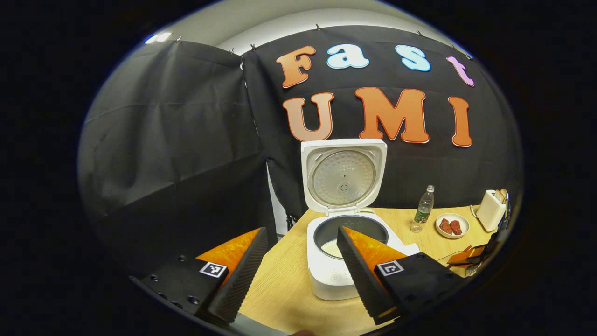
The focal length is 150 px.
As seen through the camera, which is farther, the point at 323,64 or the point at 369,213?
the point at 323,64

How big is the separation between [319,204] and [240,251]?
1.311ft

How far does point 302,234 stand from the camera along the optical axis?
0.629 meters

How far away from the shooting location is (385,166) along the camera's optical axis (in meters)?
0.674

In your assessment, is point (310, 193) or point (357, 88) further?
point (357, 88)

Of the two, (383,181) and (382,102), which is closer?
(382,102)

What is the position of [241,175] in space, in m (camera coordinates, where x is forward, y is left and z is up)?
(0.871, 0.347, -0.034)

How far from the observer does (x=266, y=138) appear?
3.488ft

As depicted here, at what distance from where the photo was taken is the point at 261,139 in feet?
3.523

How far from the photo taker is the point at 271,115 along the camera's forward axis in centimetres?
100.1

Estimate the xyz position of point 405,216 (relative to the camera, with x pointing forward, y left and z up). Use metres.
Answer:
(0.570, -0.536, -0.260)

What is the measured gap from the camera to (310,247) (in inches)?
12.84

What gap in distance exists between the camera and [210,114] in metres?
0.648

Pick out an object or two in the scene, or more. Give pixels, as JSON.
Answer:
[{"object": "white rice cooker", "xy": [343, 275]}]

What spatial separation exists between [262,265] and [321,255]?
298 millimetres

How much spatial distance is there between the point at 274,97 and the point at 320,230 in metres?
0.988

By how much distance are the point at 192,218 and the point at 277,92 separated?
1.002m

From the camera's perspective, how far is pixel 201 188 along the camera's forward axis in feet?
1.914
